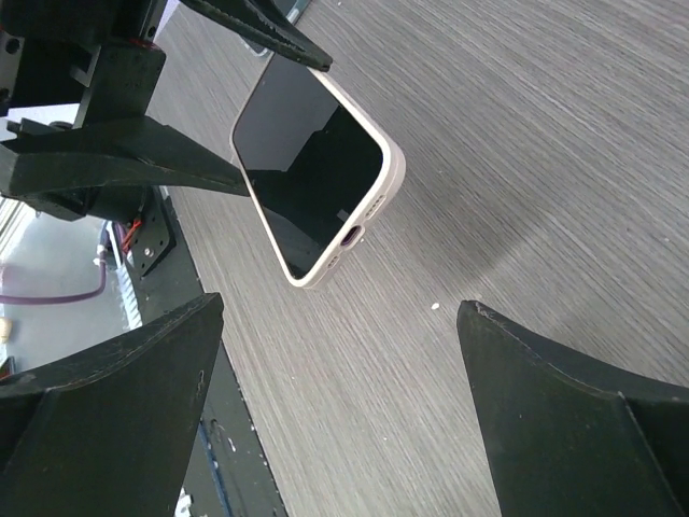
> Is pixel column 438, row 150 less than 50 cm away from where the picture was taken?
yes
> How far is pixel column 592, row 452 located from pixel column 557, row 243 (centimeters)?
20 cm
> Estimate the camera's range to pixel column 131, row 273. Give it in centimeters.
51 cm
